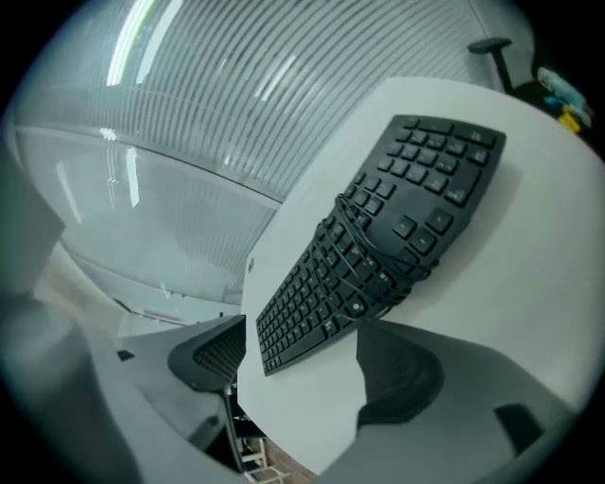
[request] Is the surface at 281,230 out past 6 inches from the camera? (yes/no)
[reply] yes
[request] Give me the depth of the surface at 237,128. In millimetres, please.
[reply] Close to 269 millimetres.
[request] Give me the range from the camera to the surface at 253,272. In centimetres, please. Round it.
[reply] Approximately 50 centimetres.
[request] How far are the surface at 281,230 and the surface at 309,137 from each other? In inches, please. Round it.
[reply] Around 10 inches, point to point.
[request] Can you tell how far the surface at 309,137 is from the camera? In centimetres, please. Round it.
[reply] 31 centimetres or so.
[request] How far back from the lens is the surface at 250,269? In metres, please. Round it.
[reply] I'd say 0.54 metres.
